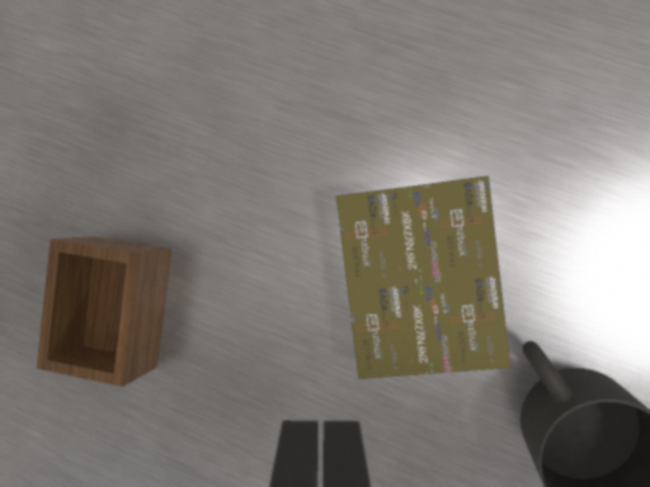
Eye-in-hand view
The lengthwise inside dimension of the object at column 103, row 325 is 7.4 centimeters.
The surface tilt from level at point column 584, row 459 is 0 deg.
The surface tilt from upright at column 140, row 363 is 0 deg.
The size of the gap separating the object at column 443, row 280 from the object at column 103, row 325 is 13.2 centimeters.
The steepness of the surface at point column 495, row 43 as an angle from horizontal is 0 deg.
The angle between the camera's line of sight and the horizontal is 80 deg.
